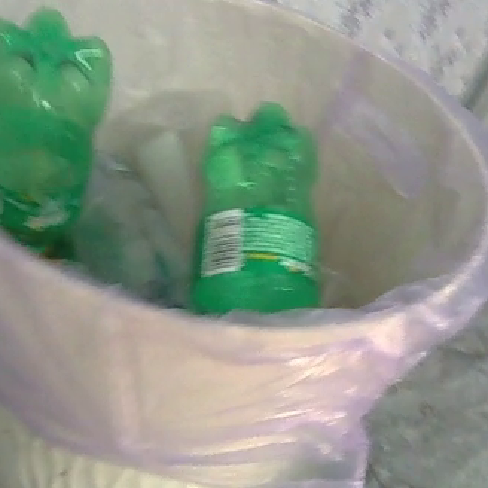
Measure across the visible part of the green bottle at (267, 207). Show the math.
Physical size ≈ 5.1 cm
Edges: (203, 209), (311, 206)
Size in the image = sqrt((311 - 203)^2 + (209 - 206)^2) = 108 px
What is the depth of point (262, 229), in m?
0.257
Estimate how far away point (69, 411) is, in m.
0.206
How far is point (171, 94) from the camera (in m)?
0.401
